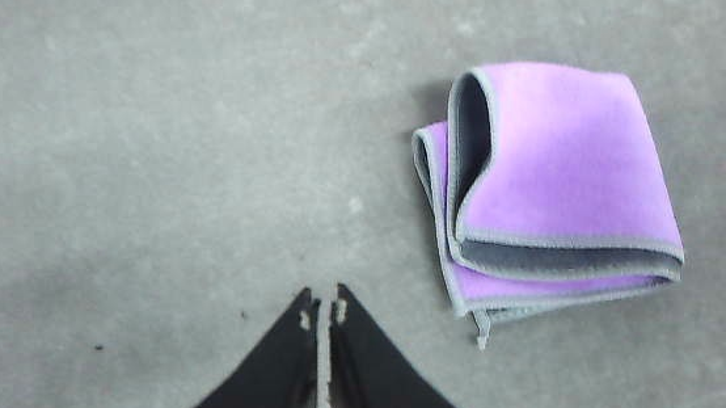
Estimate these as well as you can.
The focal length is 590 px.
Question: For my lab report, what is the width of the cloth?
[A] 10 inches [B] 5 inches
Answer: [B] 5 inches

